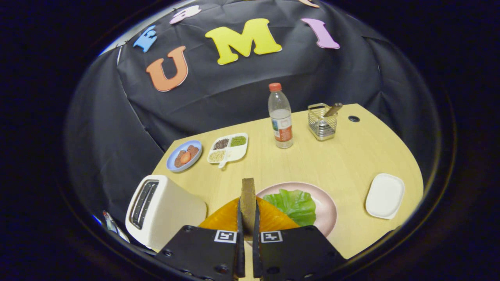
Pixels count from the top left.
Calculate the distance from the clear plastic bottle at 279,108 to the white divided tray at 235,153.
23.1 cm

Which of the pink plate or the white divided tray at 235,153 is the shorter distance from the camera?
the pink plate

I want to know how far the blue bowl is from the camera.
46.9 cm

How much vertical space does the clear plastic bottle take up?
21.8 cm

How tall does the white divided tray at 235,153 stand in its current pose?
2.4 cm

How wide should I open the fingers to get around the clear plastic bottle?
5.8 cm

